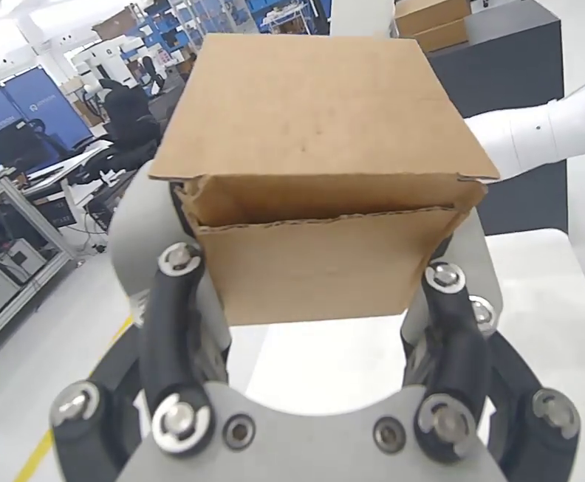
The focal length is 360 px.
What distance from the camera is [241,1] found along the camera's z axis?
5.81 meters

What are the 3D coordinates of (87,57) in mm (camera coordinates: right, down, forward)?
(-2410, -2114, 3898)

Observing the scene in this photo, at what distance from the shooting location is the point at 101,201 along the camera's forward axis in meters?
2.84

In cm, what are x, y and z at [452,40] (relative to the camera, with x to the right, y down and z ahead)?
(48.9, -60.8, 96.6)

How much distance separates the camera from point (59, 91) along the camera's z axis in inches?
258.49

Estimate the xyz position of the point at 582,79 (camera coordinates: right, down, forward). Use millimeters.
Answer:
(1909, -1040, 2016)

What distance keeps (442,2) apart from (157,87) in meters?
4.61

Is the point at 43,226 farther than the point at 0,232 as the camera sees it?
No

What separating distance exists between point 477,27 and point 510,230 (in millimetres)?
776

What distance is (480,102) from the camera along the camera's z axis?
101.4cm

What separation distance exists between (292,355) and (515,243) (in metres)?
0.48

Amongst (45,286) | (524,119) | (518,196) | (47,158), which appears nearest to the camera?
(524,119)

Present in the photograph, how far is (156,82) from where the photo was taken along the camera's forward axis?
462.1 centimetres

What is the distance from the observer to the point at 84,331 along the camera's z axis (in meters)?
2.33

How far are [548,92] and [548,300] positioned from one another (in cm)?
72.9

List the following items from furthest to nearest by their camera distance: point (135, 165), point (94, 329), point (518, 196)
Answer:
1. point (135, 165)
2. point (94, 329)
3. point (518, 196)

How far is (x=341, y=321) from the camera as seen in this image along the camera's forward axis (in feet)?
2.37

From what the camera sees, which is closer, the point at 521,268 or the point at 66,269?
the point at 521,268

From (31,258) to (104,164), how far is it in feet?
4.33

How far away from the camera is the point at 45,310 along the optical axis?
2.75m

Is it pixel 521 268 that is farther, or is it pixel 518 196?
pixel 518 196

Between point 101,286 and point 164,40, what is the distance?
19.345ft

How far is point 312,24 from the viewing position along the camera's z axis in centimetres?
624.0
